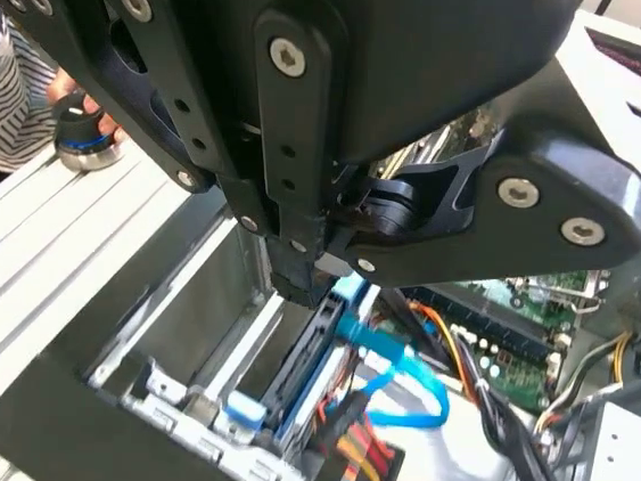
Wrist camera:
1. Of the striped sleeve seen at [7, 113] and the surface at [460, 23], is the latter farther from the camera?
no
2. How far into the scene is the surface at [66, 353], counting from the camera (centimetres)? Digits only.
18.4
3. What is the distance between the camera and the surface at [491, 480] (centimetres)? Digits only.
31.8
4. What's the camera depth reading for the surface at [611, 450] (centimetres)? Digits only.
18.0
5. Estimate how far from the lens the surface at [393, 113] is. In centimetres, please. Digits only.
7.6
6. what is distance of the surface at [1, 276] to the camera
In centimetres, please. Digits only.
39.3
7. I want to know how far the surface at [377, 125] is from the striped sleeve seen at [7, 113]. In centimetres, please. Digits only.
79.2
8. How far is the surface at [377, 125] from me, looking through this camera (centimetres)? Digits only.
8.0
